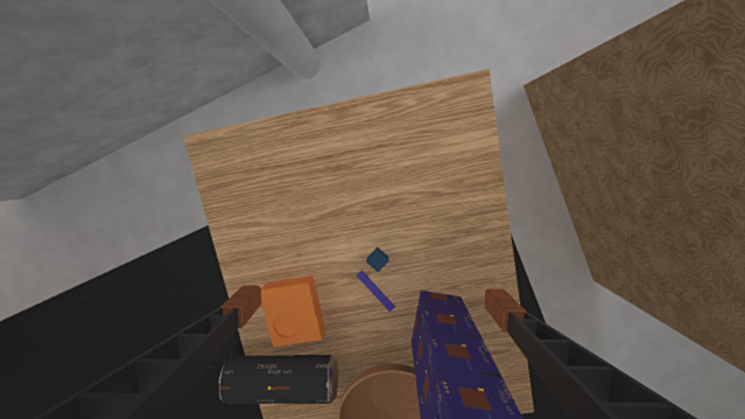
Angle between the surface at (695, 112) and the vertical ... 0°
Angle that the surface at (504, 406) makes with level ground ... 90°
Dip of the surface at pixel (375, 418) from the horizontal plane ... 39°
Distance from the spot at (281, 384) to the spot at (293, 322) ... 7cm
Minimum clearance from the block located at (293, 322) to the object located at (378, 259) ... 7cm
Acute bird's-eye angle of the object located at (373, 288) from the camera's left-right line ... 48°
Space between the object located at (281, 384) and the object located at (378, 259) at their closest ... 12cm
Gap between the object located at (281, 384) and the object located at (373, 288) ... 9cm
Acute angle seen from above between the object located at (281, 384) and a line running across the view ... 2°
